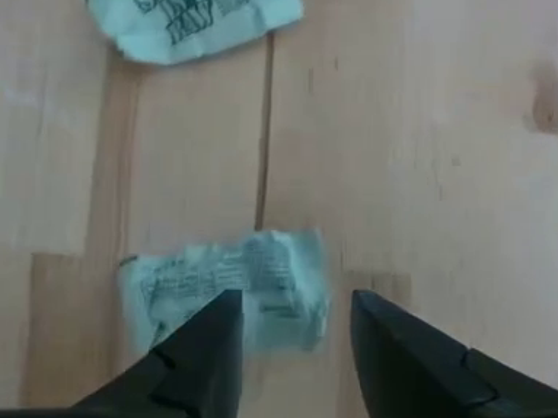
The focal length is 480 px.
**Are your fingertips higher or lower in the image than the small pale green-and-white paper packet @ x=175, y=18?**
lower

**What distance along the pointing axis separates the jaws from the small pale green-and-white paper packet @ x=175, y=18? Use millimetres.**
43

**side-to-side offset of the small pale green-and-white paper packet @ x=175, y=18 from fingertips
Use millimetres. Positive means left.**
34

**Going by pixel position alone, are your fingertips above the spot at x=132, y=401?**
yes

